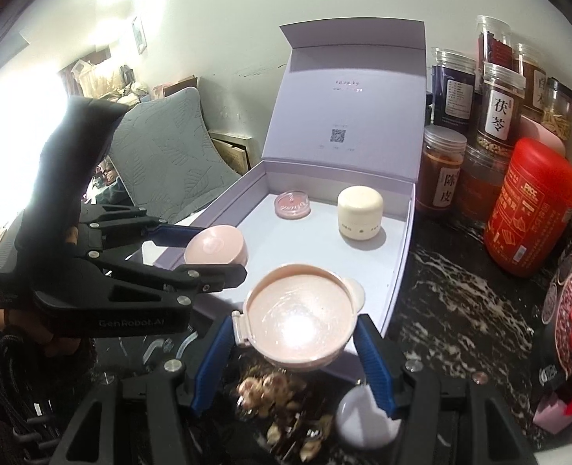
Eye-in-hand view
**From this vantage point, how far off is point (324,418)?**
about 0.128 meters

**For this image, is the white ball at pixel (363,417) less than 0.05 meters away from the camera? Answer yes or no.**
no

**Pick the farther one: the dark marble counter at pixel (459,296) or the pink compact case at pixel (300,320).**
the dark marble counter

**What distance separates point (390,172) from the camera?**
about 0.274 meters

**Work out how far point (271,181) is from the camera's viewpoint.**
about 0.374 meters

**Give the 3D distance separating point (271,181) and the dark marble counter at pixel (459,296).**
about 0.306 meters

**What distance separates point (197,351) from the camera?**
about 0.080 meters

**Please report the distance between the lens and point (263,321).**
about 0.116 meters

